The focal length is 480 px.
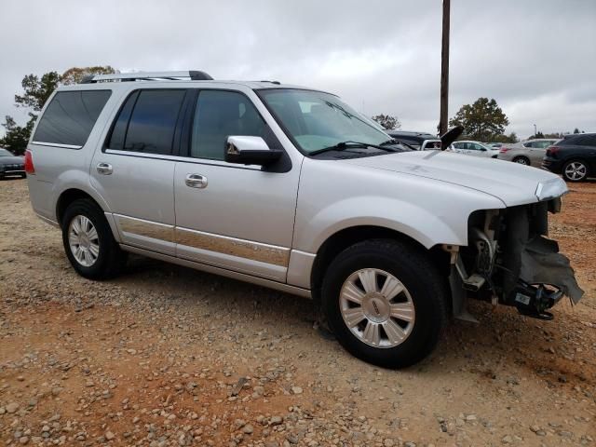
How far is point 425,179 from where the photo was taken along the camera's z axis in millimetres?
2854

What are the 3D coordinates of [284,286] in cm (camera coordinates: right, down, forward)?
(-10, 44, 341)

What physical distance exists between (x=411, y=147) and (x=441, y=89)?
34.9 feet

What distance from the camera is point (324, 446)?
7.75 ft

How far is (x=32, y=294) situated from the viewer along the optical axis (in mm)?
4324

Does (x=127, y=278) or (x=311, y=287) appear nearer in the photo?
(x=311, y=287)

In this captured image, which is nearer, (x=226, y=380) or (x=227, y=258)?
(x=226, y=380)

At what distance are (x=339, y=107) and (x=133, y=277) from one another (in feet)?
8.58

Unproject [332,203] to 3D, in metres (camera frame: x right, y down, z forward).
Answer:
(0.22, -0.13, 3.07)

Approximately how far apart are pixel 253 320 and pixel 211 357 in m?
0.63

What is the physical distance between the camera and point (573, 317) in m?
3.80

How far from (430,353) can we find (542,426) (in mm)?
691

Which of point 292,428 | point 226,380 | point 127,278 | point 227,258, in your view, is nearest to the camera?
point 292,428

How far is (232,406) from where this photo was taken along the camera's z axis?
8.77ft

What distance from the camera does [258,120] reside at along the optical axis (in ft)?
11.5

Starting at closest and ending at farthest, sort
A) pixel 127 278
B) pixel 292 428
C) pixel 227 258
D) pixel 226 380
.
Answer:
1. pixel 292 428
2. pixel 226 380
3. pixel 227 258
4. pixel 127 278

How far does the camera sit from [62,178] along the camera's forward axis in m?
4.59

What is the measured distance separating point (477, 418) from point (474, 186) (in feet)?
4.14

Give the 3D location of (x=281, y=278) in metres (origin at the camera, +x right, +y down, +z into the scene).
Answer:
(-0.11, 0.39, 3.39)

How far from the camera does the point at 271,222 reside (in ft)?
10.9

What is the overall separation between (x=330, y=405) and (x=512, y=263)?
1384 mm

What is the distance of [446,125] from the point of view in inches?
562

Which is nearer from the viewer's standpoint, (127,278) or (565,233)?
(127,278)
